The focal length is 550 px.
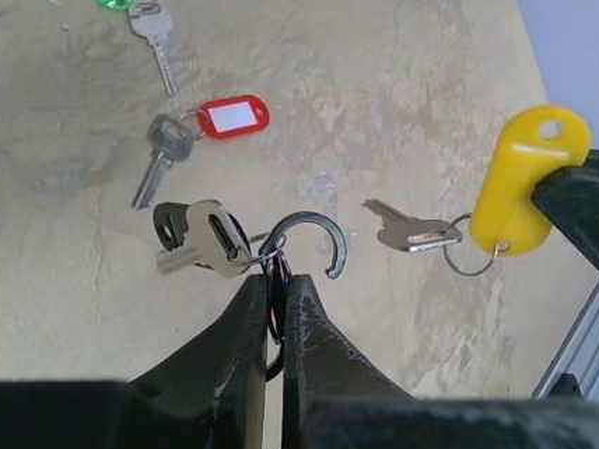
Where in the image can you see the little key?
[406,230]

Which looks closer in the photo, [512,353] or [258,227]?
[258,227]

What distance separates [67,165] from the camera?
0.25m

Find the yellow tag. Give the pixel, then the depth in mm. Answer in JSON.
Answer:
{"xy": [528, 178], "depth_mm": 138}

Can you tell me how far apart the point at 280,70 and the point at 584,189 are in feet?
0.77

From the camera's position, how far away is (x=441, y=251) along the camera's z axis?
432 mm

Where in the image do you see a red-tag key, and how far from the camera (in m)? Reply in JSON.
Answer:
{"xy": [231, 116], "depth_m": 0.303}

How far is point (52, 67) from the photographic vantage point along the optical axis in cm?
24.8

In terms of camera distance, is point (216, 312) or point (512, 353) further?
point (512, 353)

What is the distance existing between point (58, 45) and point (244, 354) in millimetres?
218

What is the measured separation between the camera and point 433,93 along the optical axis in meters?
0.44

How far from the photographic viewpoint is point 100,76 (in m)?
0.26

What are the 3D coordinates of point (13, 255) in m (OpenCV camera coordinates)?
(-0.122, 0.013, 0.235)

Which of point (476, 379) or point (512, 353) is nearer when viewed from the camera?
point (476, 379)

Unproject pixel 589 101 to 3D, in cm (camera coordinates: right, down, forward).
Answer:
(31.2, -13.2, 56.9)

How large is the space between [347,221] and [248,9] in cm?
14.9

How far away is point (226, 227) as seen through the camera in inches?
6.14

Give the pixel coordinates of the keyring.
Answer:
[262,258]

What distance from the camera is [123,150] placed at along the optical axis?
0.27 metres

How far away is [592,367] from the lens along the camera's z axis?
1.929ft

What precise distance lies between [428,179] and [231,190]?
18.4cm
